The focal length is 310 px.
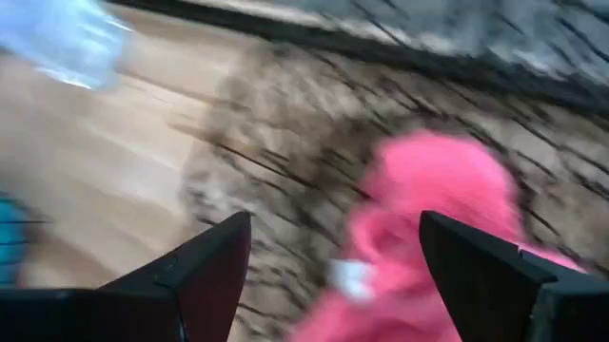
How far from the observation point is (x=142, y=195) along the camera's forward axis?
0.360 metres

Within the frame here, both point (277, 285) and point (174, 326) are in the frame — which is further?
point (277, 285)

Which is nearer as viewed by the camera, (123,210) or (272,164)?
(272,164)

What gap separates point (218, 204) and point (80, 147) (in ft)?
0.727

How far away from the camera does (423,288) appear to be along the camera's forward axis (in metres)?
0.251

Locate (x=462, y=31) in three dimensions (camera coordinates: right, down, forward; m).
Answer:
(0.135, -0.124, 0.271)

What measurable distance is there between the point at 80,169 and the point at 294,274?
0.311 m

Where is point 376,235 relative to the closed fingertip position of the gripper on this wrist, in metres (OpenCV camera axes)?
(0.049, 0.038, 0.167)

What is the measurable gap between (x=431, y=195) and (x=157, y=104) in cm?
33.2

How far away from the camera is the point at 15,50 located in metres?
0.349

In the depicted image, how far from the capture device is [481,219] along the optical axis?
0.250m

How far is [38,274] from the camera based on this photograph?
0.376 metres

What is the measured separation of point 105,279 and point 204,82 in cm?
25.6

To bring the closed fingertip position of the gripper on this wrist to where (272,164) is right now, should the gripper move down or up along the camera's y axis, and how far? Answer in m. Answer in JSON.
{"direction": "up", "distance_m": 0.026}

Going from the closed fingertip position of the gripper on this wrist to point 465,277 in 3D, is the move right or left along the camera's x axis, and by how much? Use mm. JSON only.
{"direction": "right", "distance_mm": 30}

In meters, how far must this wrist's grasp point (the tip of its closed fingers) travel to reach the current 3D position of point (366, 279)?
0.182

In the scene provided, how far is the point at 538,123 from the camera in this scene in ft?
0.876

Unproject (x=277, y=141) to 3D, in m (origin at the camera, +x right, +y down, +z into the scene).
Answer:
(-0.034, -0.033, 0.330)

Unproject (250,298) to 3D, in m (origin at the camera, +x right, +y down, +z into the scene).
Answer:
(-0.058, 0.126, 0.305)

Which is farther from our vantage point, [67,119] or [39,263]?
[67,119]

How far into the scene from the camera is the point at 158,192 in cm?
35.5

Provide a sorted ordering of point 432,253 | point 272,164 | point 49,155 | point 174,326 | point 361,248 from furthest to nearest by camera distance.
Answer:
point 49,155 → point 272,164 → point 361,248 → point 432,253 → point 174,326

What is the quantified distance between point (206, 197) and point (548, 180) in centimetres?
32.4

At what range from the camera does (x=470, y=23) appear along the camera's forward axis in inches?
10.57

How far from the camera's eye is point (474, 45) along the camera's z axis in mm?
264

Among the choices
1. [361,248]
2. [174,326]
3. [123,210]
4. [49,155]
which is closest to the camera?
[174,326]

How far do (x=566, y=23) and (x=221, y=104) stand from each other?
33.0 cm
